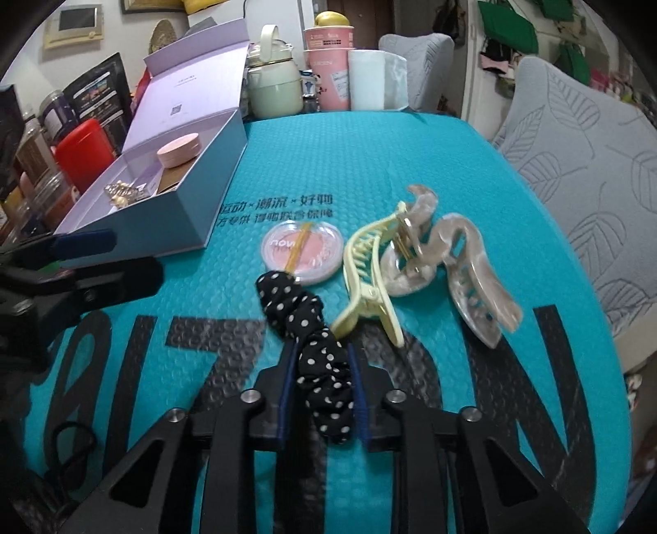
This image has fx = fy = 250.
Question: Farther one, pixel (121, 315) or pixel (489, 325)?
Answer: pixel (121, 315)

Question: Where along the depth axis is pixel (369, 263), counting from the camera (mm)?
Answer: 143

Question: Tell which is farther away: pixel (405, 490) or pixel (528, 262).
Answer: pixel (528, 262)

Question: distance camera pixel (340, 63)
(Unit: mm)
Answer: 300

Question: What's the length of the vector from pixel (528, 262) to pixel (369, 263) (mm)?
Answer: 132

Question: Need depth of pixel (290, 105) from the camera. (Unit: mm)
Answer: 368

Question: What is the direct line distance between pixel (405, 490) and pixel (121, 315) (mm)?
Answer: 215

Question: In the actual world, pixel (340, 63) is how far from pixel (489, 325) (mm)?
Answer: 428

